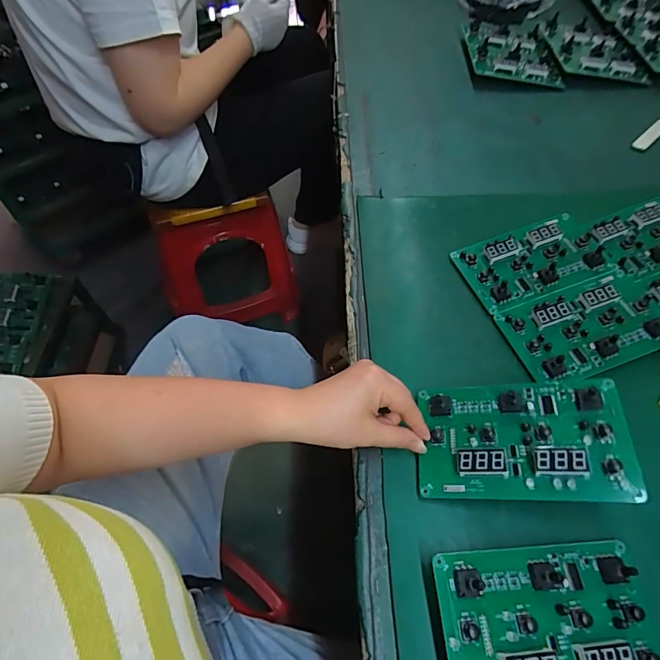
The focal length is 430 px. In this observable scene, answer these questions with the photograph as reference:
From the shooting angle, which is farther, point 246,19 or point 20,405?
point 246,19

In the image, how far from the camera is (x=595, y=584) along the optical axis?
13.23 inches

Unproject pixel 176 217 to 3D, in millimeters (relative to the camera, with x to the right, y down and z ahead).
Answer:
(-324, -239, 904)

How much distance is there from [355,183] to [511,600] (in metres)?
0.519

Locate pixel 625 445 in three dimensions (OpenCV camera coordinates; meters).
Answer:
(0.240, 0.094, 0.347)

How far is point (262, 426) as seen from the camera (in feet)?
1.152

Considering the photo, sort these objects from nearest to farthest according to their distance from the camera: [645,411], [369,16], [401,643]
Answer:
[401,643] < [645,411] < [369,16]

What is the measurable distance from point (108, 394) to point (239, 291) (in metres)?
1.185

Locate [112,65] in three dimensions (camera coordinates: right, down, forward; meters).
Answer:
(-0.326, -0.397, 0.641)

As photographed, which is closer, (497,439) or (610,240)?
(497,439)

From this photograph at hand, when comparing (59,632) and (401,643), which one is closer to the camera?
(59,632)

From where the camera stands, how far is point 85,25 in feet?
2.016

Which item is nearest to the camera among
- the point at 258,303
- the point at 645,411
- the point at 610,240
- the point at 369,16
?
the point at 645,411

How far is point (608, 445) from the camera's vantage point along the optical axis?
1.132 feet

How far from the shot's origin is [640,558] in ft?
1.162

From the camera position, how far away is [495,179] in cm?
63.6

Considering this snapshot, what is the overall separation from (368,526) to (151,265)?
1.343 meters

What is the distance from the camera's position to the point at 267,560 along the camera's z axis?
40.73 inches

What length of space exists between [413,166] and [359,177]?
0.289 ft

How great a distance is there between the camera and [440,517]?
1.221 feet

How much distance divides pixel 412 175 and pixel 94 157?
1.003 m

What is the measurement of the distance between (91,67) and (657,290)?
84.4 centimetres

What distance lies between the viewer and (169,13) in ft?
2.008
